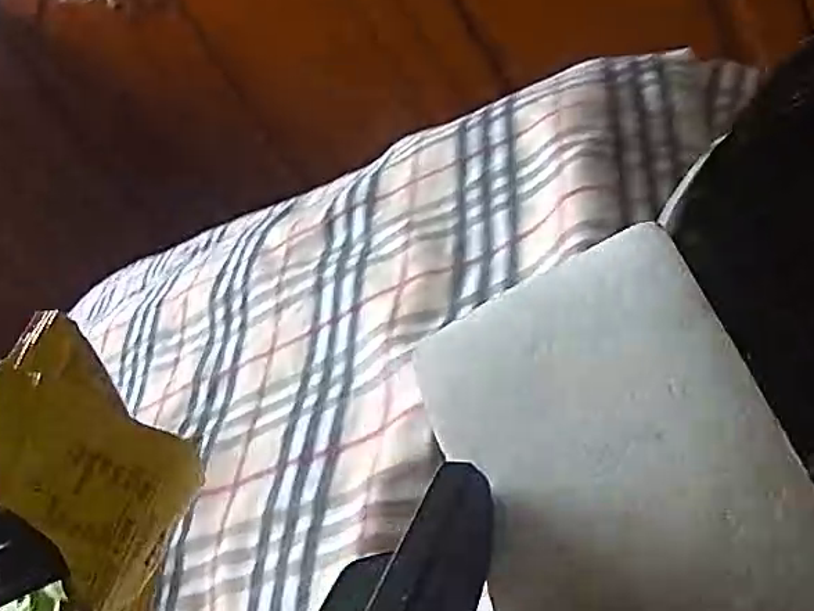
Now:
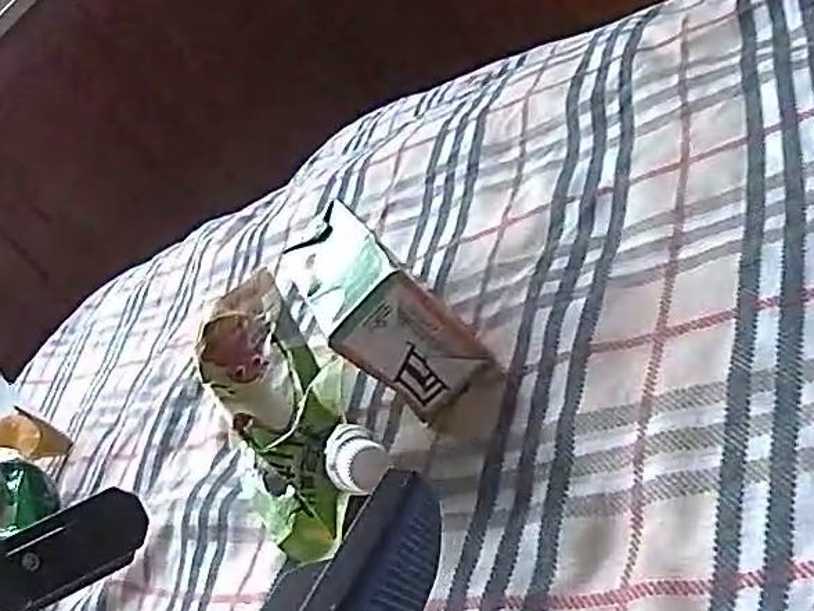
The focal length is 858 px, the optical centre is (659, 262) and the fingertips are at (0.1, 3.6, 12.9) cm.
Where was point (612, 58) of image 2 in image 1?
[243, 259]
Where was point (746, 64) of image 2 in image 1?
[320, 269]
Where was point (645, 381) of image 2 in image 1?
[221, 520]
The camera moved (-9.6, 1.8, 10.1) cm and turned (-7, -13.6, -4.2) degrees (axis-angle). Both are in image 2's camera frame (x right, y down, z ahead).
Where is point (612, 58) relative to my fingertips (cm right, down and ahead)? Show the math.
Same point in image 1: (243, 259)
Lens distortion: too large to triangulate
Estimated depth ≈ 35.8 cm
Right of the camera ≈ -2.0 cm
Down from the camera ≈ -8.7 cm
Offset = (right, down, depth) − fingertips = (-2.0, -8.7, 35.8) − (0.1, 3.6, 12.9) = (-2.1, -12.3, 22.9) cm
Is that point where the fingertips would close? no
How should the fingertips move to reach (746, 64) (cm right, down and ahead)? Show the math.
Same point in image 1: (320, 269)
Lens distortion: too large to triangulate
Estimated depth ≈ 30.6 cm
Right of the camera ≈ 3.2 cm
Down from the camera ≈ -7.2 cm
Offset = (right, down, depth) − fingertips = (3.2, -7.2, 30.6) − (0.1, 3.6, 12.9) = (3.1, -10.8, 17.7) cm
Is that point where the fingertips would close? no
